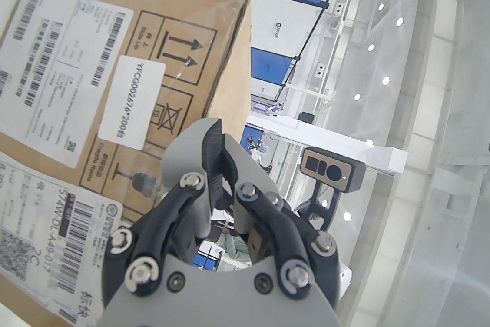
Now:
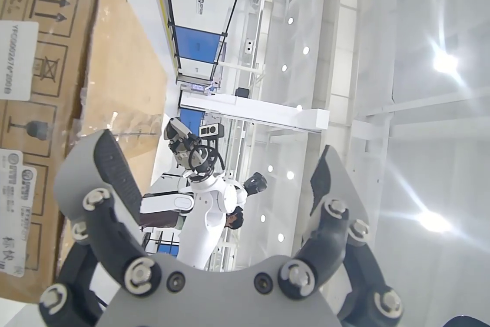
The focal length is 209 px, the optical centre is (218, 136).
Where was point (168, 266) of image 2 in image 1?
on the gripper
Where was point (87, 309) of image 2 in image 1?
on the gripper
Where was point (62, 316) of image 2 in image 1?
on the gripper
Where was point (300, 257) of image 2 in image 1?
on the gripper
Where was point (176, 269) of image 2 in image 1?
on the gripper
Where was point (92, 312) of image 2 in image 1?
on the gripper
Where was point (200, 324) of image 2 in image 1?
on the gripper
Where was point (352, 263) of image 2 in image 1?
on the gripper
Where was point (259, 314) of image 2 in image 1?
on the gripper
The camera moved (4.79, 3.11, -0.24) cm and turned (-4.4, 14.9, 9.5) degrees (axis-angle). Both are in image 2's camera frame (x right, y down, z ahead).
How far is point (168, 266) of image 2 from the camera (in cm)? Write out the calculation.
Match in image 1: it moves with the camera, so can't triangulate
Estimated depth ≈ 5.9 cm
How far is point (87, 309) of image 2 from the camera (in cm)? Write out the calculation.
Match in image 1: it moves with the camera, so can't triangulate
Estimated depth ≈ 6.3 cm
